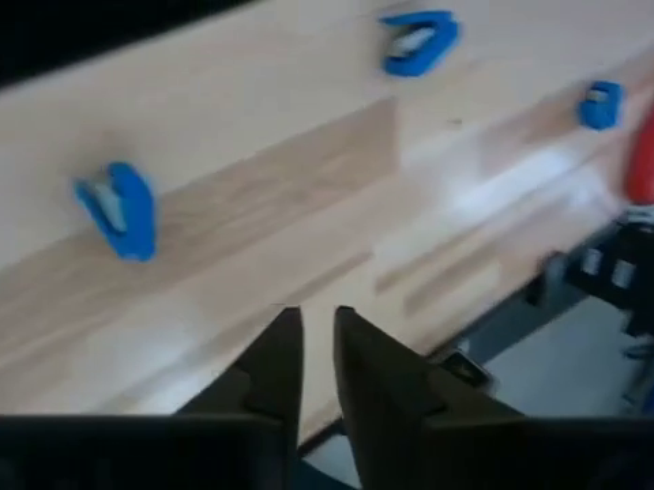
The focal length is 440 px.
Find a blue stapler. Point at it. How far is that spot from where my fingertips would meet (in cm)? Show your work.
Where the fingertips would meet: at (320, 326), depth ~ 11.0 cm
Blue stapler: at (420, 46), depth ~ 21.7 cm
Ahead = object depth - fingertip depth = 21.7 - 11.0 = 10.7 cm
Right of the fingertips ~ 6.0 cm
Down from the fingertips ~ -11.9 cm
Straight-line distance = sqrt(ahead**2 + right**2 + down**2) = sqrt(10.7**2 + 6.0**2 + (-11.9)**2) = 17.1 cm
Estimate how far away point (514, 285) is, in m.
0.42
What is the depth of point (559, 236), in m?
0.42
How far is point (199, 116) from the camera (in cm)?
18.8
